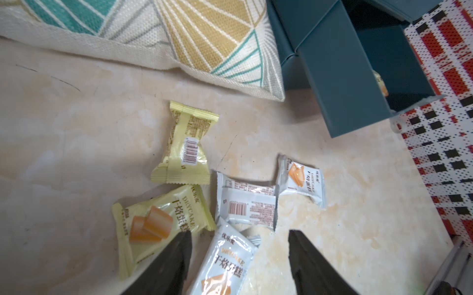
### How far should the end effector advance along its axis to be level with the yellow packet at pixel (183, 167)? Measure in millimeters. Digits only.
72

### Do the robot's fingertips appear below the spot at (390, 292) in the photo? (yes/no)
No

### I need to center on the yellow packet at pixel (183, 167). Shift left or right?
left

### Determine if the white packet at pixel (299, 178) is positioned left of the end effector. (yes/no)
No

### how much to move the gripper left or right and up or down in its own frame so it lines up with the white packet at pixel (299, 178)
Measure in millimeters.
right: 84 and down: 54

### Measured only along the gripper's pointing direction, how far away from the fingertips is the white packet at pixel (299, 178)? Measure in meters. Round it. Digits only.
0.12

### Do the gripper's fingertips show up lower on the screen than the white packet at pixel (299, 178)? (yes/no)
Yes

